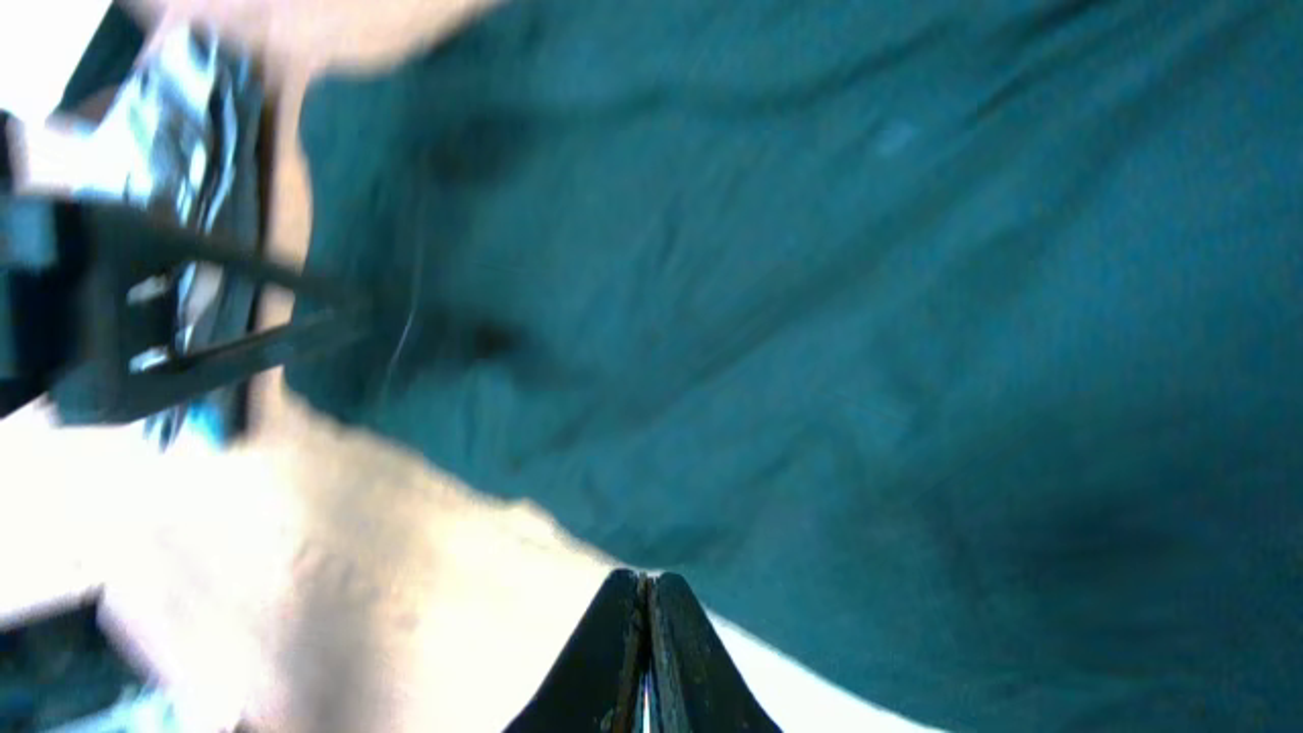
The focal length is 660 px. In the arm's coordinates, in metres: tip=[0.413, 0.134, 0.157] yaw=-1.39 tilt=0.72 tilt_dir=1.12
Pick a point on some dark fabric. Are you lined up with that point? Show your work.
Dark fabric: pixel (843, 261)
Where the gripper would land if lowered vertically: (915, 457)
Error right in the picture ≈ -0.027 m
Error up in the picture ≈ 0.068 m
Picture right, in the arm's axes = (cos(yaw), sin(yaw)) = (cos(-1.39), sin(-1.39)) = (0.180, -0.984)
Picture up, in the arm's axes = (-sin(yaw), cos(yaw)) = (0.984, 0.180)
Move = error right · picture right + error up · picture up = -0.027 · (0.180, -0.984) + 0.068 · (0.984, 0.180) = (0.062, 0.039) m
Target = tip + move = (0.413, 0.134) + (0.062, 0.039) = (0.475, 0.173) m
Length of the move = √(0.062² + 0.039²) = 0.073 m
Lined up (within 0.02 m)? 0.073 ≥ 0.02, so no
